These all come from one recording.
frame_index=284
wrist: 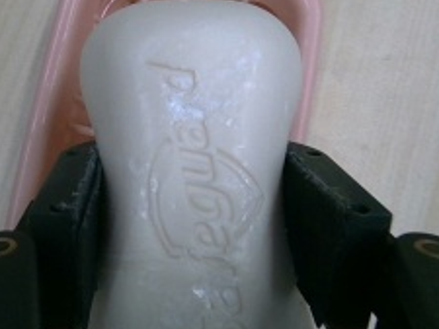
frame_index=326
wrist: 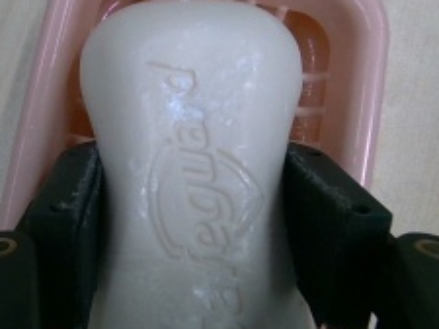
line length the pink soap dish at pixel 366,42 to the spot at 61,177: 8.2 centimeters
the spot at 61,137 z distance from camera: 10.4 centimeters
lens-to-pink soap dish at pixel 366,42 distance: 11.2 centimeters
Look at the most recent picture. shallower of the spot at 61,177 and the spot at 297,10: the spot at 61,177
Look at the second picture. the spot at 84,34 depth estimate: 10.7 centimeters
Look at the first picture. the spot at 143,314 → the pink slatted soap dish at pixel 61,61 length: 9.3 centimeters
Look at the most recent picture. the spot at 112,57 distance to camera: 7.5 centimeters
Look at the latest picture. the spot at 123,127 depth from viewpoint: 7.3 centimeters
